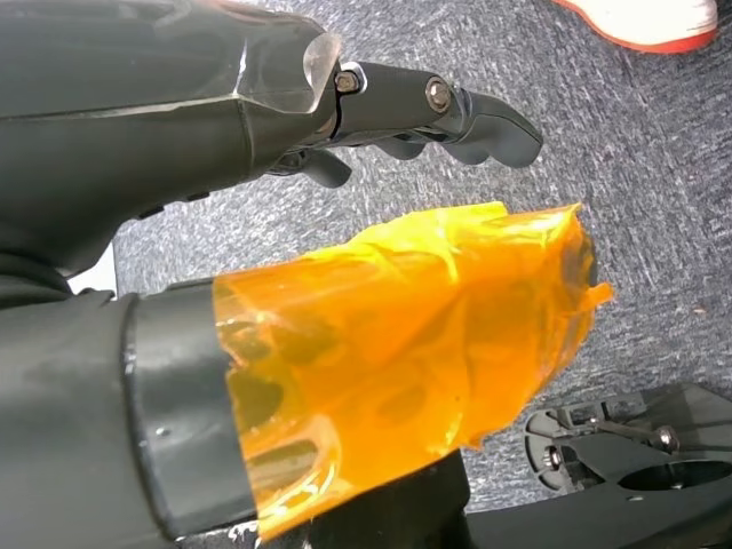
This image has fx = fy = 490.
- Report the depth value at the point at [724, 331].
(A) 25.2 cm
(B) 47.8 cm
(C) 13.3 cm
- (B) 47.8 cm
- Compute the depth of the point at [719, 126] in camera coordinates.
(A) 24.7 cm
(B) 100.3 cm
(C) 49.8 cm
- (C) 49.8 cm
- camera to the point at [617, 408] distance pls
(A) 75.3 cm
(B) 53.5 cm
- (B) 53.5 cm
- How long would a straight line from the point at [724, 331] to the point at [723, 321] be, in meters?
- 0.010 m.
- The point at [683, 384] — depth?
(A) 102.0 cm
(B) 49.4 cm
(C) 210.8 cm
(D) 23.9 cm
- (B) 49.4 cm
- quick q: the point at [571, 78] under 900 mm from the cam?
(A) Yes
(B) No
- (A) Yes
